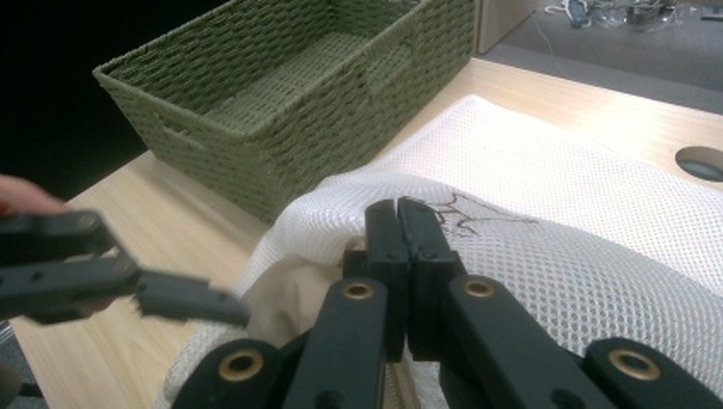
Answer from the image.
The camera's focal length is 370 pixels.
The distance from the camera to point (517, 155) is 377 mm.
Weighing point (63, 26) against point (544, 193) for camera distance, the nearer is point (544, 193).
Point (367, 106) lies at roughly 371 mm from the camera.
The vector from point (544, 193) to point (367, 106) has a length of 188 mm.
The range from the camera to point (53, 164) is 507 mm.
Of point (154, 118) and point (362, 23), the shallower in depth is point (154, 118).
